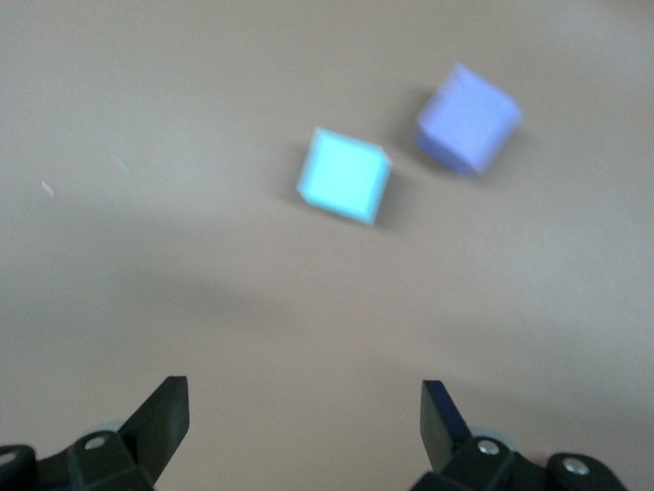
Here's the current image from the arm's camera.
left or right to line up w/ the block at column 468, row 120?
A: right
B: left
A: right
What's the approach-axis offset to the block at column 468, row 120 from the fingertips?
A: 7 inches
B: 4 inches
C: 2 inches
A: 7 inches
image from the wrist: is it up or down to get on the block at column 468, row 120
A: down
B: up
B: up
